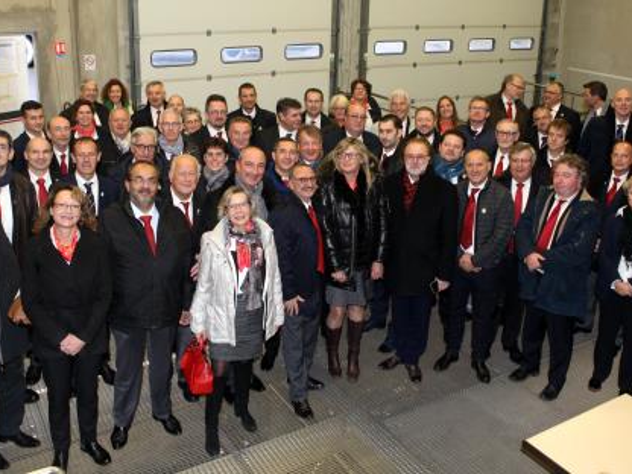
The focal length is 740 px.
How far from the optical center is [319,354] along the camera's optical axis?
239 inches

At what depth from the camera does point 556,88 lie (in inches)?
324

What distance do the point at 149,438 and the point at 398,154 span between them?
3.00m

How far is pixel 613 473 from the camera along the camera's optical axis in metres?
3.16

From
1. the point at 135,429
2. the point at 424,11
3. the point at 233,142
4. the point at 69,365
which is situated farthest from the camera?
the point at 424,11

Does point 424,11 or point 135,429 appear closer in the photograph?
point 135,429

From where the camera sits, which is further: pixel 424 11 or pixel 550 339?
pixel 424 11

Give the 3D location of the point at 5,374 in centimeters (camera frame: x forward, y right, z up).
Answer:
(451, -188, -83)

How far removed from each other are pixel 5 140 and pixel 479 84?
364 inches

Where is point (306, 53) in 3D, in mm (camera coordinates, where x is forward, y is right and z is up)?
(10627, -140, 2624)

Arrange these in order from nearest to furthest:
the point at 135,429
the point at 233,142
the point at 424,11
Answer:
the point at 135,429 < the point at 233,142 < the point at 424,11

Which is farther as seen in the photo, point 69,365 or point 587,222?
point 587,222

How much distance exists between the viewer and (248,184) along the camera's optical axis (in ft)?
16.4

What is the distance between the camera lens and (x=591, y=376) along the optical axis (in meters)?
5.84

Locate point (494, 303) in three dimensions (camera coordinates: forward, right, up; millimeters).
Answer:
(5592, 1350, -500)

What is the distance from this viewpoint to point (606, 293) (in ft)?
17.0

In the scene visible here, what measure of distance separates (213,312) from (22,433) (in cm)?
157

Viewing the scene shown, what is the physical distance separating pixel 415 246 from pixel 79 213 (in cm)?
230

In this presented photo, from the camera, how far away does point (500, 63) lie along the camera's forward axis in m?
12.5

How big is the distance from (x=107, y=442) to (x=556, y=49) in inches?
424

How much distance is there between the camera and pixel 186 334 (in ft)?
16.2

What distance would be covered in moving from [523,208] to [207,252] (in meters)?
2.52

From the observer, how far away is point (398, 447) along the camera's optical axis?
194 inches
